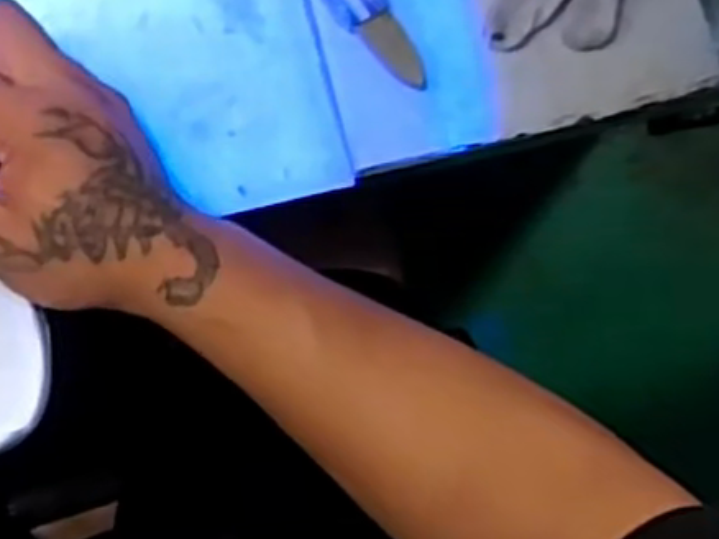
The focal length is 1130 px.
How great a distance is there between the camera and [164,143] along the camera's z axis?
51.8 centimetres

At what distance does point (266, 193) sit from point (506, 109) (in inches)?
4.94

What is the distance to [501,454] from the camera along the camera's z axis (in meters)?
0.42

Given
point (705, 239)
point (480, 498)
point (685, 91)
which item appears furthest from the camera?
point (705, 239)

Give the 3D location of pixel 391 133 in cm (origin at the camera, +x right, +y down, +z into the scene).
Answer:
(1.5, -6.5, 54.9)

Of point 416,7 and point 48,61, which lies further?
point 416,7

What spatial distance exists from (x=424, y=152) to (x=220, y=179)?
101 millimetres

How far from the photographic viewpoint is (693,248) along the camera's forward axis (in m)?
1.41

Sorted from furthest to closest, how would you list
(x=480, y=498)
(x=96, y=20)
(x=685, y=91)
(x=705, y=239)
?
1. (x=705, y=239)
2. (x=685, y=91)
3. (x=96, y=20)
4. (x=480, y=498)

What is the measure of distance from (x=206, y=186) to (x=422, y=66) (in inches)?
4.72

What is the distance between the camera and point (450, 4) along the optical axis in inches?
21.67

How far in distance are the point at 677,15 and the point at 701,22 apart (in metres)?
0.01

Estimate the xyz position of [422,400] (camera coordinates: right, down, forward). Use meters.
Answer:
(0.024, 0.050, 0.435)

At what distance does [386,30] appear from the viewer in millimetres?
556

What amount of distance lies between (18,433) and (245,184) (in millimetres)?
155

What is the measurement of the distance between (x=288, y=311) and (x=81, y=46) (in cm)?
16.4

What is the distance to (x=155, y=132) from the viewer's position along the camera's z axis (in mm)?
517

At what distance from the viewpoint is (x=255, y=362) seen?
45.1 cm

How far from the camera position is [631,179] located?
1.37 meters

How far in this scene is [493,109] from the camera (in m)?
0.56

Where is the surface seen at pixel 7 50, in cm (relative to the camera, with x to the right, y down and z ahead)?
(-14.4, -9.0, 45.1)

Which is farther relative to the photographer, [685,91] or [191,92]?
[685,91]
